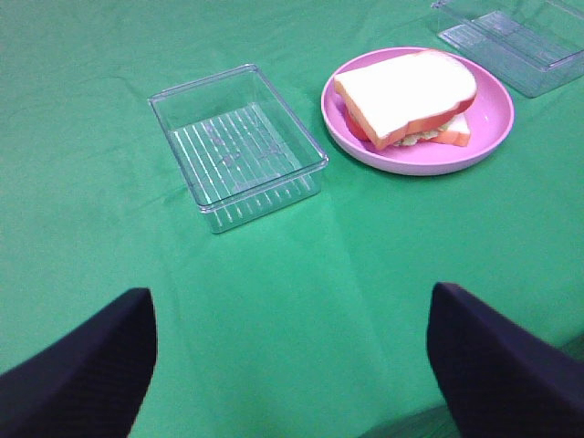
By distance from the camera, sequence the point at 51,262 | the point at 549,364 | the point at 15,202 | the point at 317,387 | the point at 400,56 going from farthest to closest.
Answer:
the point at 400,56 → the point at 15,202 → the point at 51,262 → the point at 317,387 → the point at 549,364

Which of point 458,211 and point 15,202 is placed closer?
point 458,211

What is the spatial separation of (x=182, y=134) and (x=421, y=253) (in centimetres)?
30.6

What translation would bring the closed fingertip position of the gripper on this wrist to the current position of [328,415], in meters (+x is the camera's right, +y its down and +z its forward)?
(0.028, 0.127, 0.212)

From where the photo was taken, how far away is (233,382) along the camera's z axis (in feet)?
1.151

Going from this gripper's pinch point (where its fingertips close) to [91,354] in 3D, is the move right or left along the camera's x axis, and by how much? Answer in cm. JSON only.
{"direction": "left", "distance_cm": 3.7}

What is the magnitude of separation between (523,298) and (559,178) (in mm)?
157

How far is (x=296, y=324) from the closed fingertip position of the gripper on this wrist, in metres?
0.269

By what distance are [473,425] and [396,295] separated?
30.0cm

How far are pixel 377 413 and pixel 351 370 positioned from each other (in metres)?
0.035

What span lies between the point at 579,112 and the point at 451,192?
20.9 cm

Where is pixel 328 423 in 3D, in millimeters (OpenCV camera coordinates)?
(27, 163, 329)

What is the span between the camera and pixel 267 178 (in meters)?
0.485

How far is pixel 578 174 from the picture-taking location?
1.545 feet

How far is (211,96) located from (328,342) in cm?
32.3

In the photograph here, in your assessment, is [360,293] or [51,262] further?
[51,262]

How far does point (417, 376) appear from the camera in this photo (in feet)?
1.141

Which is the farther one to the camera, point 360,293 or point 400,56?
point 400,56

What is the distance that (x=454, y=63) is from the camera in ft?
1.702

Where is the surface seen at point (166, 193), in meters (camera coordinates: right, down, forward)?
(-0.132, -0.005, 0.480)

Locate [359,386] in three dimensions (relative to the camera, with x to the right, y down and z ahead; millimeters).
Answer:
(52, 143, 345)

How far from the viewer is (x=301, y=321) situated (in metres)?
0.380

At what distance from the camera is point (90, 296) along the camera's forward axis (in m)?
0.405

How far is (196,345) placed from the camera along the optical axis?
0.372m

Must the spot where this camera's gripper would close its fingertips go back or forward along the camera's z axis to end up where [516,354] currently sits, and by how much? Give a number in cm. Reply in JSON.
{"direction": "back", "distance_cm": 3.8}

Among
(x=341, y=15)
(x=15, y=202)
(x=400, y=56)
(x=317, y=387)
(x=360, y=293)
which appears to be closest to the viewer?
(x=317, y=387)

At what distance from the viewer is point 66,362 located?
0.081m
